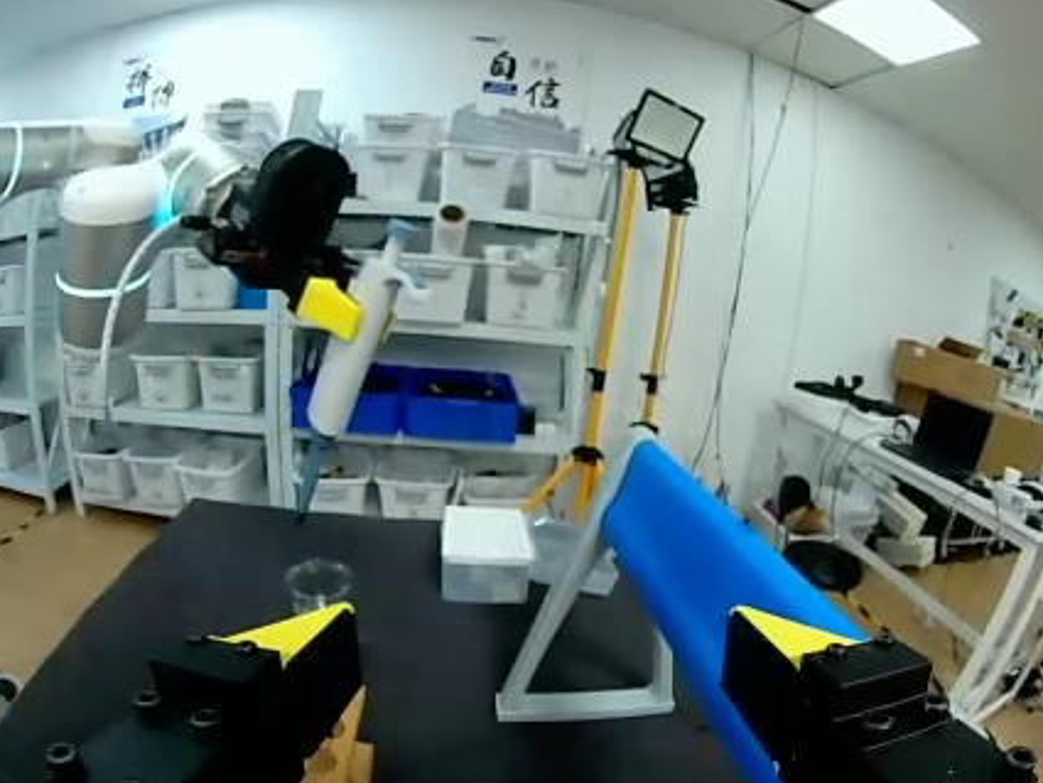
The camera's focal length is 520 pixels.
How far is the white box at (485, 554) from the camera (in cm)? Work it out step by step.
Actual span ≈ 10.2 cm
Endpoints: (442, 554), (533, 554)
Apparent span = 533 − 442 = 91 px
Distance from the camera = focal length × actual span ÷ apparent span = 520 × 10.2 ÷ 91 = 58.3 cm
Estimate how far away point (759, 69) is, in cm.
213.0
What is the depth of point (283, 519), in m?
0.694
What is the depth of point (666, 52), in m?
2.053
